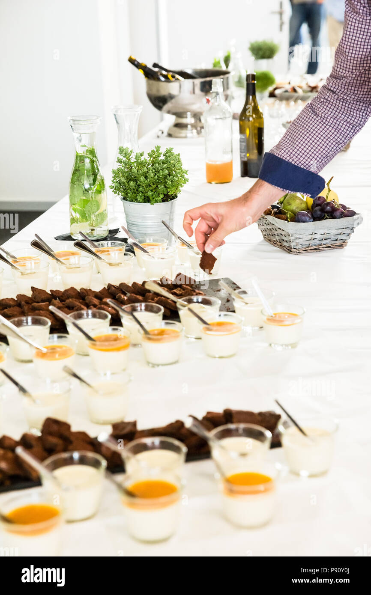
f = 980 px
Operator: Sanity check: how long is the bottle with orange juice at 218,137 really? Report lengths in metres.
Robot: Best guess, 0.269 m.
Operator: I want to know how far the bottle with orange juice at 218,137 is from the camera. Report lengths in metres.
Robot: 2.494 m.
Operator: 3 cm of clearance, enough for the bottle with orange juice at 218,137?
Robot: Nope.
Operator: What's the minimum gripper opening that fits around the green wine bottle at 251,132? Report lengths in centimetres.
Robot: roughly 6.2 cm
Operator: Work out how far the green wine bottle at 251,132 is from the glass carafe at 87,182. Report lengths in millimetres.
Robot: It comes to 628 mm.
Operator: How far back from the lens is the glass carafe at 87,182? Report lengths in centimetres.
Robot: I'd estimate 206.6 cm.
